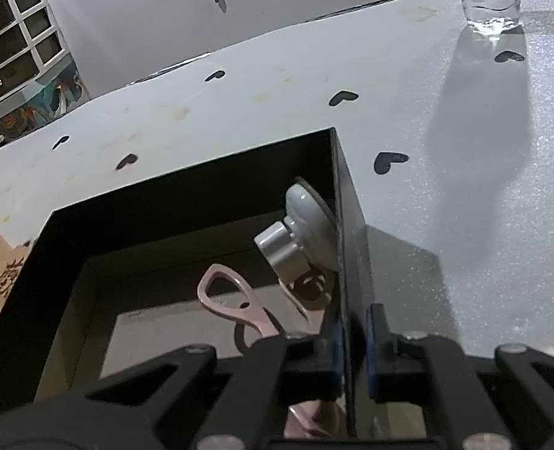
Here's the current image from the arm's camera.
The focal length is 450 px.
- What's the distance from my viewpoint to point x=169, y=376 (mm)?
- 82 millimeters.
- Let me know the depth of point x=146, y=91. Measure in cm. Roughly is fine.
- Close to 60 centimeters.
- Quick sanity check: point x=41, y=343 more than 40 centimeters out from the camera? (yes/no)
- No
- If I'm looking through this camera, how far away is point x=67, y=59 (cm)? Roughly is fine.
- Roughly 130 centimeters.
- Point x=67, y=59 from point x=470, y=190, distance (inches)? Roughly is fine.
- I'd say 56 inches.
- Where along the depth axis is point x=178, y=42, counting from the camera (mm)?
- Its depth is about 1286 millimeters.
